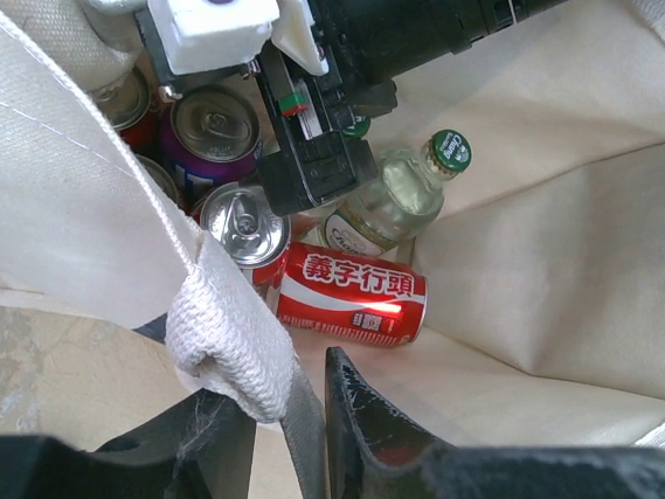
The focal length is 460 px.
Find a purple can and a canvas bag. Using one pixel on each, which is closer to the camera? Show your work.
Purple can: at (212, 131), depth ≈ 27.6 cm
Canvas bag: at (546, 230), depth ≈ 31.2 cm
Compare the depths: 27.6 < 31.2
Closer: purple can
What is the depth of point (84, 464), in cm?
3.9
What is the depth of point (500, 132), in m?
0.29
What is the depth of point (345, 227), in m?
0.34
